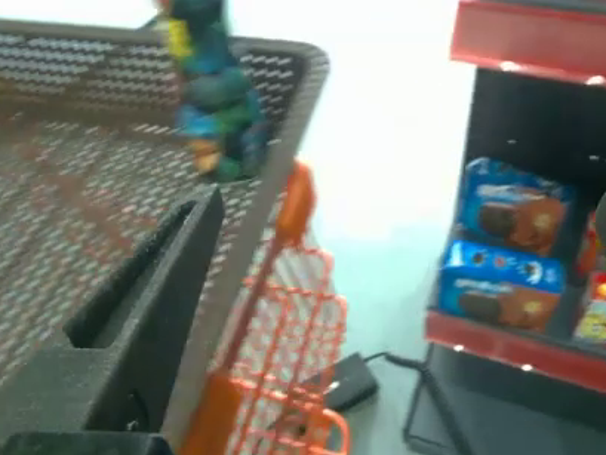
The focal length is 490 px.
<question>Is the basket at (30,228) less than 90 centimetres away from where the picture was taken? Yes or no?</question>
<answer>Yes</answer>
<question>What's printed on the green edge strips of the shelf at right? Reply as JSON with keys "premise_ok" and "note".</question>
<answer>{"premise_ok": false, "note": "The shelf edge strips are red, not green, and no print is readable on them."}</answer>
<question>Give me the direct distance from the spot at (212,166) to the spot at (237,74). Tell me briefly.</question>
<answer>Somewhere around 7.3 centimetres.</answer>
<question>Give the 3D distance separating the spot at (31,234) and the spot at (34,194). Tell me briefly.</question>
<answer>approx 4.2 centimetres</answer>
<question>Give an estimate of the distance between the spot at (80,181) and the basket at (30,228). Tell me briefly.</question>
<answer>approx 5.3 centimetres</answer>
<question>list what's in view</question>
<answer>A grey-brown mesh basket or cart, a multicoloured item hanging over it, an orange plastic grid, a dark gripper part, a black box with a cable on the floor, and a dark shelf with red edges holding blue packs and other goods.</answer>
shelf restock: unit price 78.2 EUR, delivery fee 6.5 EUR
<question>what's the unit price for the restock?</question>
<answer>The unit price is 78.2 EUR.</answer>
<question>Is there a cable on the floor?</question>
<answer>Yes, a dark one.</answer>
